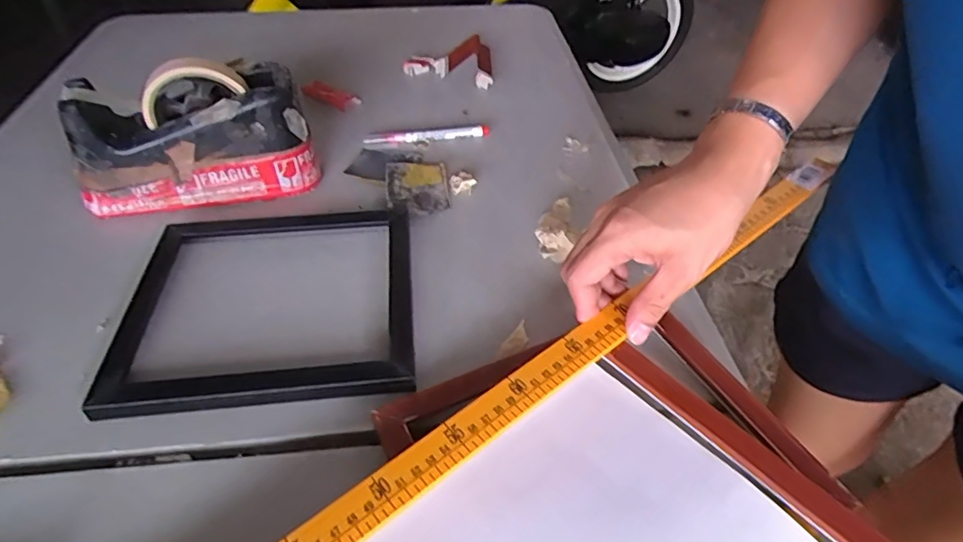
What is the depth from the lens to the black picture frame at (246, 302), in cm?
43.9
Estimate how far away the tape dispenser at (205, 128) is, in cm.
51.6
